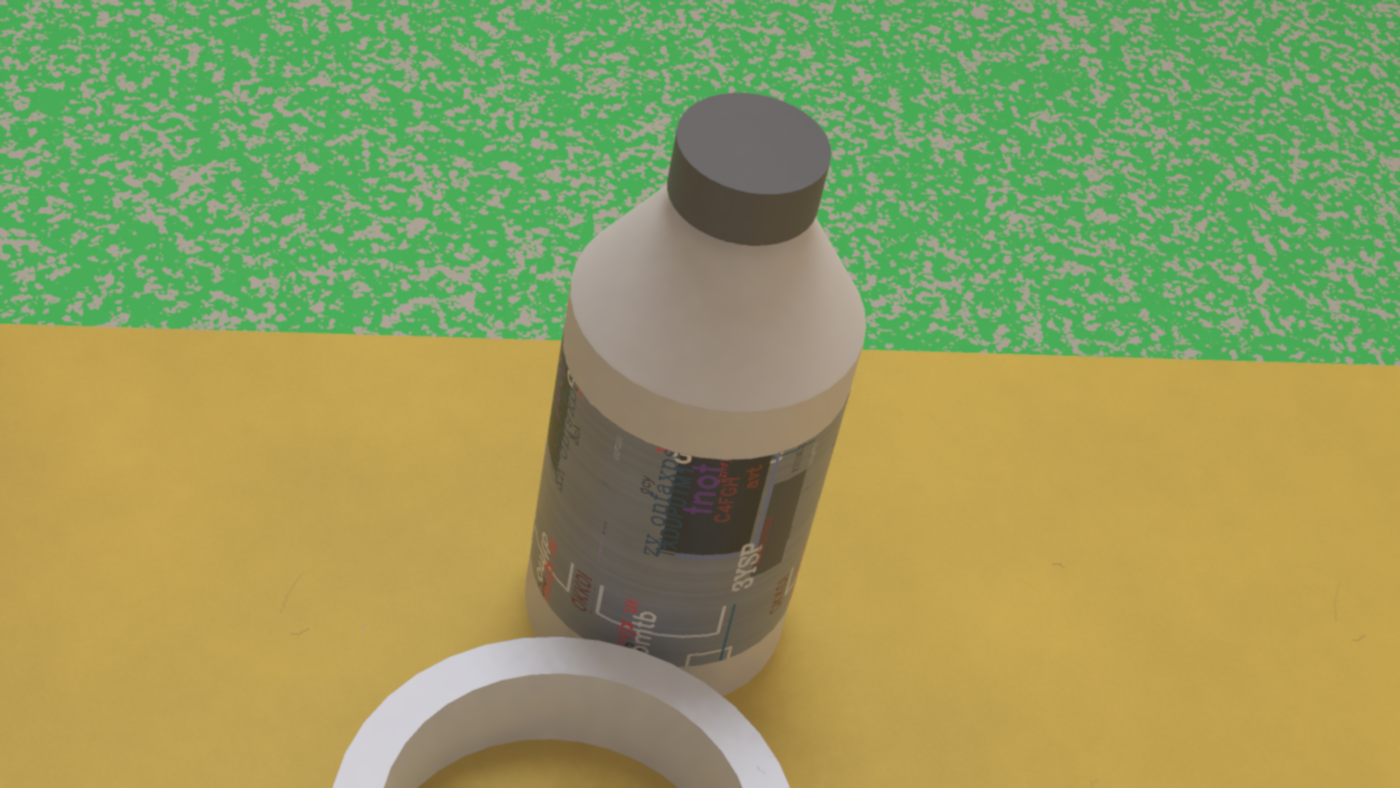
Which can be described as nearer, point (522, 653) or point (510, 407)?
point (522, 653)

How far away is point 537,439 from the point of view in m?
0.554

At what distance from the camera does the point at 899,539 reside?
54.9 centimetres

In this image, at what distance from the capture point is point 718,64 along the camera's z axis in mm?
2045

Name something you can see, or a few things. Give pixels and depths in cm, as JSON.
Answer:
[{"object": "bottle", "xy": [698, 401], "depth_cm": 43.4}]

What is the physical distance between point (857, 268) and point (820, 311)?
144.5 centimetres

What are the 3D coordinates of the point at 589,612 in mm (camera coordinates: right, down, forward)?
(-24, 48, 487)

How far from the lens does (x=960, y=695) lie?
518mm

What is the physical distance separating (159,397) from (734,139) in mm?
189

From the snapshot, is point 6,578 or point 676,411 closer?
point 676,411

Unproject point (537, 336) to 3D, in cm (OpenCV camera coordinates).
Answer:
(-12.8, -4.5, 176.3)

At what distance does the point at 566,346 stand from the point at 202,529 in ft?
0.379

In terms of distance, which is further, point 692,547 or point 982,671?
point 982,671

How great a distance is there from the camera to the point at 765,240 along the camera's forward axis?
424 millimetres

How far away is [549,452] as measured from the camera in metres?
0.479

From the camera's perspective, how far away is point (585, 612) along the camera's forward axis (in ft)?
1.602

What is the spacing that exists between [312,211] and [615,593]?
4.567 ft

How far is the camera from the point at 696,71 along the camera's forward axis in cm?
203.3
